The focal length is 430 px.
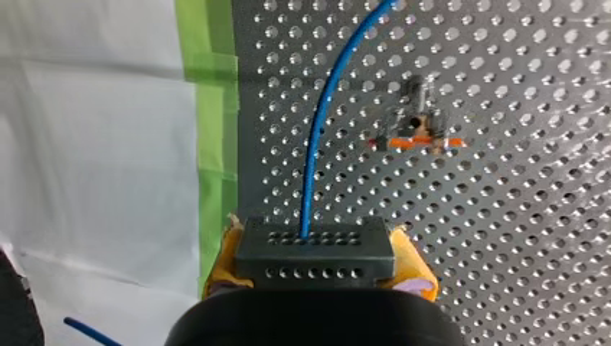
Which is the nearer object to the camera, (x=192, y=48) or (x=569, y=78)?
(x=569, y=78)

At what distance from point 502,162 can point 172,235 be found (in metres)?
0.327

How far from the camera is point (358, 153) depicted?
371 mm

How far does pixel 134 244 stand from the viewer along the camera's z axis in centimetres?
48.2

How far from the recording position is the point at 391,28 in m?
0.329

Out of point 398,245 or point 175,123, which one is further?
point 175,123

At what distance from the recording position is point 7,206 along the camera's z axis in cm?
52.7

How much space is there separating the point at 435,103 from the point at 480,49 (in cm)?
4.9

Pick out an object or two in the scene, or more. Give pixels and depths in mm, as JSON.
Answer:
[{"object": "white sheet", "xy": [92, 144], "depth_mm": 450}]

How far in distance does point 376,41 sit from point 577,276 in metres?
0.254

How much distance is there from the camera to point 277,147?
389 millimetres

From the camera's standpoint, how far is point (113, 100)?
0.419 meters

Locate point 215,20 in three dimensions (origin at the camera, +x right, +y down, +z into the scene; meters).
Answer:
(-0.076, -0.136, 0.361)

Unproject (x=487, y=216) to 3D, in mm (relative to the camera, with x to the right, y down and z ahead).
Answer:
(151, 27, 365)

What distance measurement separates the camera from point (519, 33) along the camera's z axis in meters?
0.310

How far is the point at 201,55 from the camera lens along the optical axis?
376 millimetres

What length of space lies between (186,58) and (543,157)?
30.5cm

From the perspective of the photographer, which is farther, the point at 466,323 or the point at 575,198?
the point at 466,323
